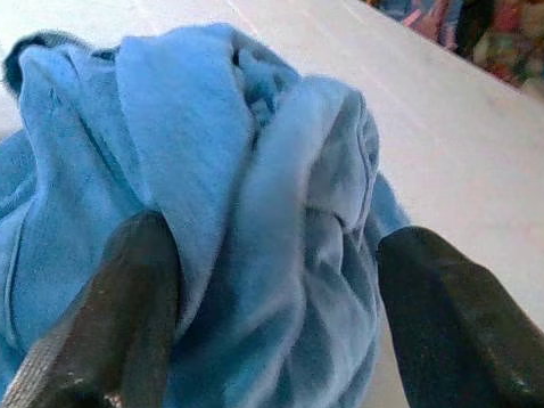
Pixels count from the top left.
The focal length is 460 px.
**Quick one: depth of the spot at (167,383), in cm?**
9.0 cm

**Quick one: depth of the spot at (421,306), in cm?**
8.2 cm

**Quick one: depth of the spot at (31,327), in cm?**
10.3 cm

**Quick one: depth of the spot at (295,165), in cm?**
9.5 cm

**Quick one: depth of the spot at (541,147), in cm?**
56.5 cm

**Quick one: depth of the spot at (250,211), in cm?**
9.1 cm

